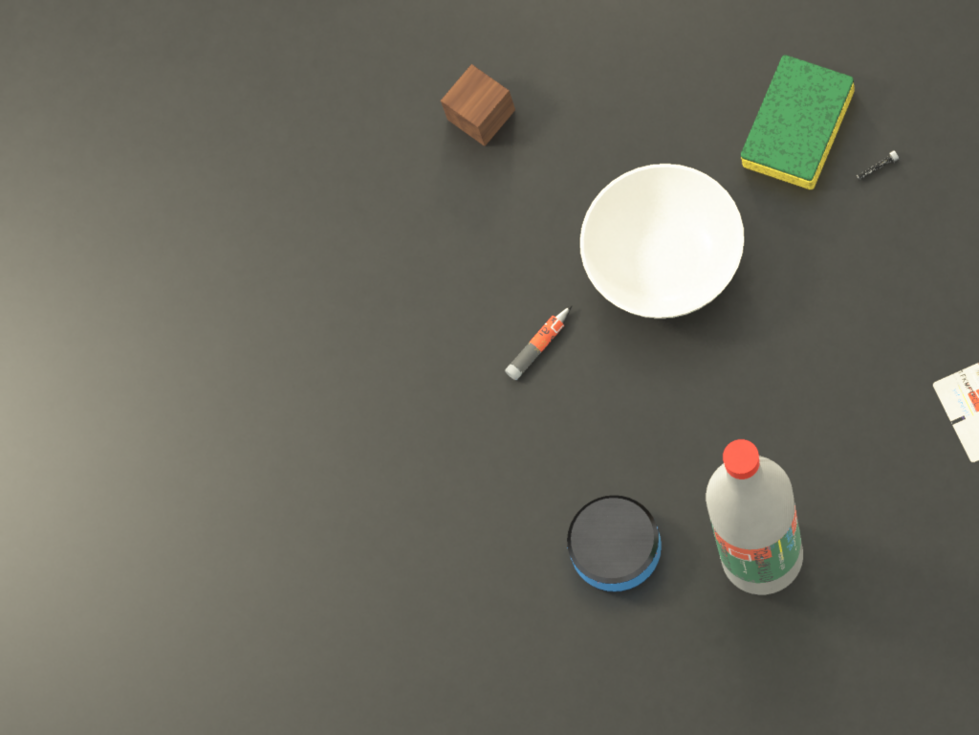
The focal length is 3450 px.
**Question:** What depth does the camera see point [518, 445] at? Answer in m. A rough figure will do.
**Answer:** about 3.3 m

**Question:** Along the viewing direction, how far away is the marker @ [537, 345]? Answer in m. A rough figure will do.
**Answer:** about 3.3 m

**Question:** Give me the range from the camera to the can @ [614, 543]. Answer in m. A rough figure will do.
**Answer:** about 3.2 m

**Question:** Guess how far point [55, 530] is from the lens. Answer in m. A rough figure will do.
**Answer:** about 3.3 m

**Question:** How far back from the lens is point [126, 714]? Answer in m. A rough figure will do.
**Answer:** about 3.2 m

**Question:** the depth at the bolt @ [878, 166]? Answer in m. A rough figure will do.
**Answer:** about 3.3 m

